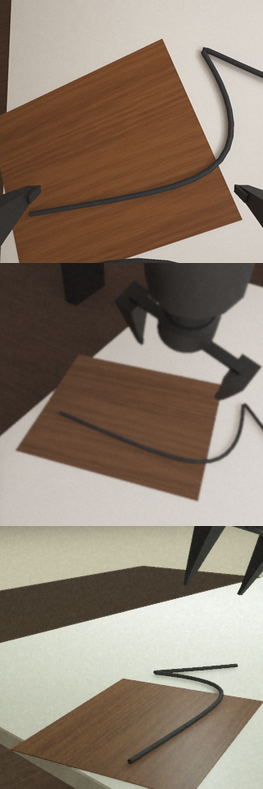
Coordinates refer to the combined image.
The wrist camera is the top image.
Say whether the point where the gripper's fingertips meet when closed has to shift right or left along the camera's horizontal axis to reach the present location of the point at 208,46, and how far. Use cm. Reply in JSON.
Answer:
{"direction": "right", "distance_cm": 9.6}

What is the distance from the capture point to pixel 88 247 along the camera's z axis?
32.3 cm

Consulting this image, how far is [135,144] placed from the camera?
33.2cm

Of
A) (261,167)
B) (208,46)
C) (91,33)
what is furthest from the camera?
(91,33)

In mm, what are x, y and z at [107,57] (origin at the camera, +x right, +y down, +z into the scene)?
(-34, -105, 370)

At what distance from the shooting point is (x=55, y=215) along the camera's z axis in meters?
0.344

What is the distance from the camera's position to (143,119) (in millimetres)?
336

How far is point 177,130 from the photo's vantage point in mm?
321

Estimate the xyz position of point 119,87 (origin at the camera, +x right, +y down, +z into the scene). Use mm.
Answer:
(-17, -60, 354)

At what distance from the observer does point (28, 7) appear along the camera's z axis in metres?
0.428

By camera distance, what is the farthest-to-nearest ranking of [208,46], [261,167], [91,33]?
[91,33]
[208,46]
[261,167]

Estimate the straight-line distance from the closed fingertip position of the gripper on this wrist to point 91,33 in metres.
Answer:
0.305

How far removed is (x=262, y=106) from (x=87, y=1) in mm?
295

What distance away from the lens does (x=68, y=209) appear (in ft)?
1.095

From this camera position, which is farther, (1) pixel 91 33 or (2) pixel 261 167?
(1) pixel 91 33

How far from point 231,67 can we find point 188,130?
95mm

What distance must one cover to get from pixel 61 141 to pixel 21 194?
24.0 centimetres

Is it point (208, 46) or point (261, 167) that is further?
point (208, 46)

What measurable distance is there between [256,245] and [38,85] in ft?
1.162

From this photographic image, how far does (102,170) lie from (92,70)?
14.3 cm

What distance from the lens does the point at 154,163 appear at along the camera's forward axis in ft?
1.054

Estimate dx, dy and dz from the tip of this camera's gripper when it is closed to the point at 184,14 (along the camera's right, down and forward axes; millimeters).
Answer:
(68, -191, 206)

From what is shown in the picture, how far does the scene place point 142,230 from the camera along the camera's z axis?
0.310 m

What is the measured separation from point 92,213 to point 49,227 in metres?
0.062

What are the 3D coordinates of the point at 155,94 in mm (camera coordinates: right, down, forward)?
(32, -49, 338)
